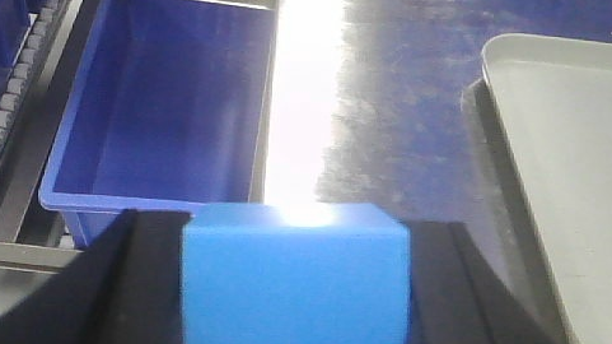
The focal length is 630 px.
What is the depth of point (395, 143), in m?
0.370
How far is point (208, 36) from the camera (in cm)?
123.4
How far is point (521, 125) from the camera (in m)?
0.389
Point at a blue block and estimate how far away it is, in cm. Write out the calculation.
Location: (297, 292)
Opposite edges: (185, 330), (406, 330)
Apparent size = 406 - 185 = 221 px
Physical size ≈ 3.3 cm
Depth = focal length × physical size / apparent size = 630 × 3.3 / 221 = 9.4 cm
